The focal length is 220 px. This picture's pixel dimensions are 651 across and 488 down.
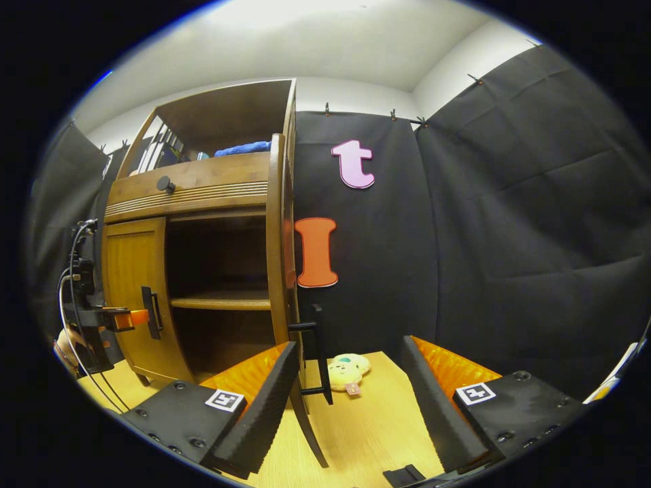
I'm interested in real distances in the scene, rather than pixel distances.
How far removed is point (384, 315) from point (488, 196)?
0.731 m

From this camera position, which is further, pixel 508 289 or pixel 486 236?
pixel 486 236

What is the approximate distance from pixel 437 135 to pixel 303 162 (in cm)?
78.2

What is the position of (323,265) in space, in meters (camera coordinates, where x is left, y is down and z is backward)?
(0.009, 0.103, -0.918)

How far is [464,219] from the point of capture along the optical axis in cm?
78.6

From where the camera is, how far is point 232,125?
31.41 inches

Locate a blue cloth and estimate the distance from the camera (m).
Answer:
(240,149), 0.505 m

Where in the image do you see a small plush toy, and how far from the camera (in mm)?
(347, 370), 596 mm

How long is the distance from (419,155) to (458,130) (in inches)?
11.34

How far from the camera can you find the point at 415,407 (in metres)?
0.383

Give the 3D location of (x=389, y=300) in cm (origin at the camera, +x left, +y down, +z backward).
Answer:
(-27.9, 28.5, -90.2)

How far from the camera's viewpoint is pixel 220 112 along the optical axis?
0.683m

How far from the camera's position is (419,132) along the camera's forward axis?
3.581 ft

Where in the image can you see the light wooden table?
(369, 434)

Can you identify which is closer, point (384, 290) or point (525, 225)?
point (525, 225)

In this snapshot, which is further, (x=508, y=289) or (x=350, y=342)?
(x=350, y=342)

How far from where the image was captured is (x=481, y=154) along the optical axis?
2.216 feet

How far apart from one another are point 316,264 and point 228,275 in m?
0.366

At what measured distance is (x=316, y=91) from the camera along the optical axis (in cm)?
145.8

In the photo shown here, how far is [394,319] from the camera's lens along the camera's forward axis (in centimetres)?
88.7
